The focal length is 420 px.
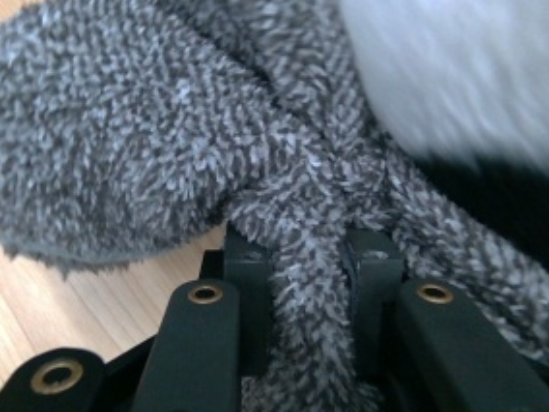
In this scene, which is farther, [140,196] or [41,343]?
[41,343]

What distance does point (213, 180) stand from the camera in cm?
8.3

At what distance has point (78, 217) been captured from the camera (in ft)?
0.277

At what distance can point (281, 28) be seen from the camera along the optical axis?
7.9cm

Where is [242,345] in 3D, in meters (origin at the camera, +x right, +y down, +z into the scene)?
(-0.006, 0.025, 0.077)

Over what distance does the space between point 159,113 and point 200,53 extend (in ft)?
0.047

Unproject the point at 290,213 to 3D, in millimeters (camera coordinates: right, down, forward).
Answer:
(3, 1, 81)

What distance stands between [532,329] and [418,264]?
2.2cm

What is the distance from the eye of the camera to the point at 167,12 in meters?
0.082

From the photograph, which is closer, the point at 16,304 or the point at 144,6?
the point at 144,6

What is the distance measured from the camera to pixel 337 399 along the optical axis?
0.072 m

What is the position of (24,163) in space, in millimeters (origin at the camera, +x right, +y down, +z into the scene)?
(-49, -8, 81)

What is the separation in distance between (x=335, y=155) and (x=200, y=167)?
27 millimetres

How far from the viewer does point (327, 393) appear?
0.072m

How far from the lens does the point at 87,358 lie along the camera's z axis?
0.059 m

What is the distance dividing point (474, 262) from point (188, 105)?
0.063 meters

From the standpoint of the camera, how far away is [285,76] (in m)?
0.080

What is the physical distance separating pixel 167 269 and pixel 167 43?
0.236 feet

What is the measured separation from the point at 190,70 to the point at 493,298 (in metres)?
0.073

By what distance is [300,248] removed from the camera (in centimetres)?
7.8

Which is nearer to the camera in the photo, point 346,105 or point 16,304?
point 346,105
